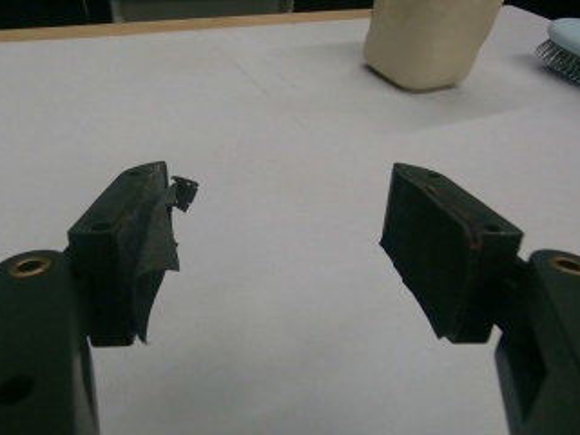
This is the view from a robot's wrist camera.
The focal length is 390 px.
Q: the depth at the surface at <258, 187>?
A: The distance from the camera to the surface at <258, 187> is 0.228 metres.
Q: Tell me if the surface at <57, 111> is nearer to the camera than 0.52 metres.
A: Yes.
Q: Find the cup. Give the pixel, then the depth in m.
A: <428, 42>, 0.323 metres
